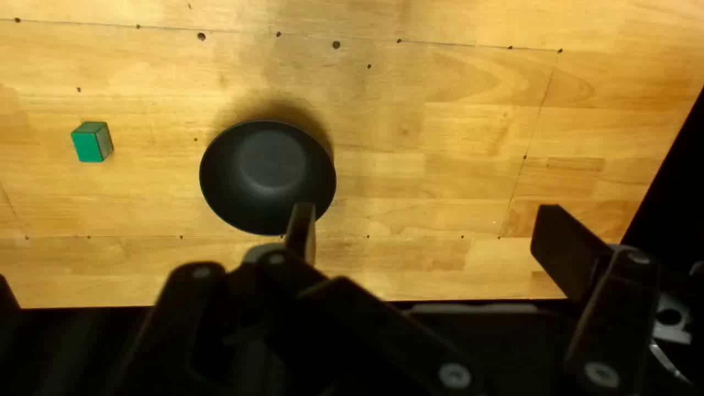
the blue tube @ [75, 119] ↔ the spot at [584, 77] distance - not found
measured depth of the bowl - 51.7 centimetres
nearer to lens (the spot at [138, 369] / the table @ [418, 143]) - the spot at [138, 369]
